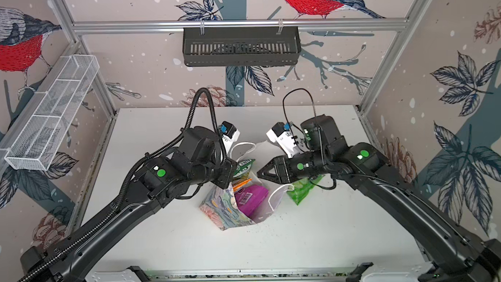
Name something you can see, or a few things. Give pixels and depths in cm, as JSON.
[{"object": "black wire basket", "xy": [218, 48], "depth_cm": 106.7}]
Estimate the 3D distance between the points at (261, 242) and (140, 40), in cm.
85.4
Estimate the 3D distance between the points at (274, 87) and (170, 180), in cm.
84.4
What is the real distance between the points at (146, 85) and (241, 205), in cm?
69.6
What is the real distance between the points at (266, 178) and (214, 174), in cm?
14.6
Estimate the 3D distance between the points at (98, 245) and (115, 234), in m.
0.029
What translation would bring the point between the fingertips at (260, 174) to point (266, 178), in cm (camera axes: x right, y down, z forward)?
1.0, 0.5, -3.7
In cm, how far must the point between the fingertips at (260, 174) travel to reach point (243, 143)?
11.3
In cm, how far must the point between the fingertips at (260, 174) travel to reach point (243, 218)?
12.0
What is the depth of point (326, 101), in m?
1.244
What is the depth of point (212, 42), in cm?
96.3
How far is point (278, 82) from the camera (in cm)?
117.3
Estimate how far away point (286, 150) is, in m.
0.630
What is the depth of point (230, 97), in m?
1.236
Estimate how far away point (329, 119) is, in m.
0.548
